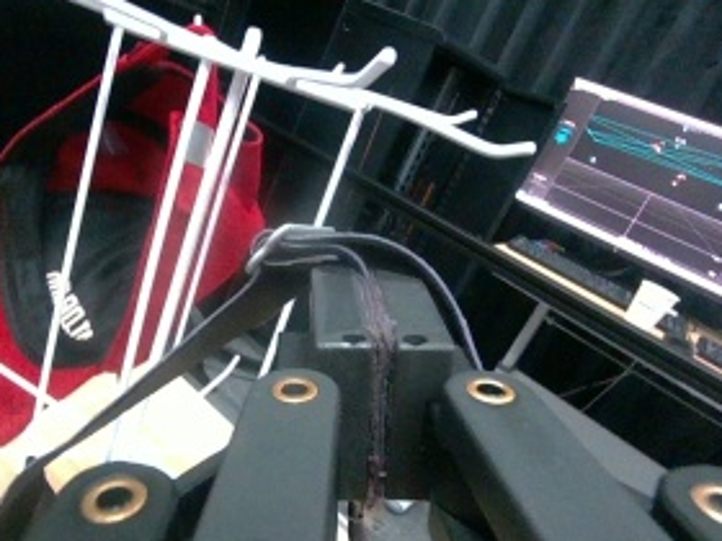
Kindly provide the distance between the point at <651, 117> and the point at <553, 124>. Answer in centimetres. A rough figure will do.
23
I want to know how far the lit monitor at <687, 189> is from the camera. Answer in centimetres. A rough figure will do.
141
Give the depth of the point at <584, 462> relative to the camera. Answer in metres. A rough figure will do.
0.06
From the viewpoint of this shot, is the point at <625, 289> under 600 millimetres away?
nope
